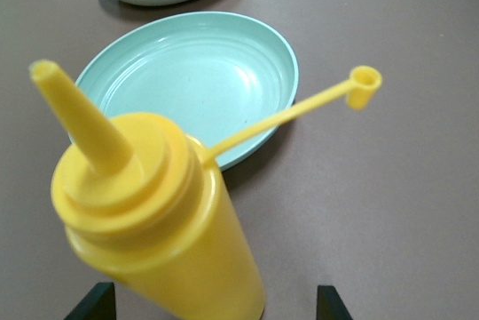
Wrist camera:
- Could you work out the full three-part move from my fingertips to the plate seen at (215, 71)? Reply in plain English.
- 1.3 centimeters left, 13.0 centimeters up and 17.4 centimeters forward, gripper frame.
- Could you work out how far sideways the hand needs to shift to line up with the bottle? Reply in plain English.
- Best guess: 1.2 centimeters left.
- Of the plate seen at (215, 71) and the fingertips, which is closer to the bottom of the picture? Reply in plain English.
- The fingertips are closer to the bottom edge than the plate seen at (215, 71).
